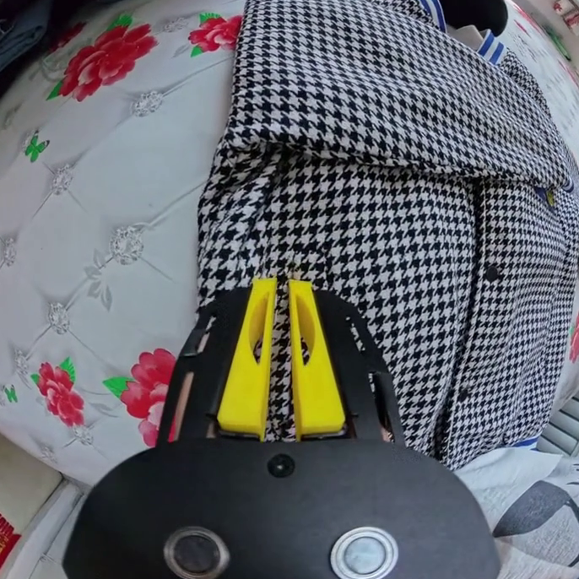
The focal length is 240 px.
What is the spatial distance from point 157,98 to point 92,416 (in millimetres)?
447

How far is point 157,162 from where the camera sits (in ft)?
0.747

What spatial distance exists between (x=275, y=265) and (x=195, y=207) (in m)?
0.111

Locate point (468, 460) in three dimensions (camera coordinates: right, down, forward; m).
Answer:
(0.308, 0.297, 0.274)

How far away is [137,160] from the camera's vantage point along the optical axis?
22.4 cm

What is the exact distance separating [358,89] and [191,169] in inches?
7.94

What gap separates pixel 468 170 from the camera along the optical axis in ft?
0.728

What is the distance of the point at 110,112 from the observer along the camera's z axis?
210 millimetres

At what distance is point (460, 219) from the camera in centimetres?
24.2

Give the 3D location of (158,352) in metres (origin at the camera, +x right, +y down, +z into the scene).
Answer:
(-0.154, 0.075, 0.250)

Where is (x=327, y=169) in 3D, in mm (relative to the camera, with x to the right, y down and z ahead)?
(38, -117, 213)

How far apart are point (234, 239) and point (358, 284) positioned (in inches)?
4.93

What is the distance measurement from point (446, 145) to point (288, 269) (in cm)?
24.1

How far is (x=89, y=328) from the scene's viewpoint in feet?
0.778

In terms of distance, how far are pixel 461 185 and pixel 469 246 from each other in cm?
7.9

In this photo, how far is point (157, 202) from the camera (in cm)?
23.3

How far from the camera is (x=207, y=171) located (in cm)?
23.6

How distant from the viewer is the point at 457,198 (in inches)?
9.45
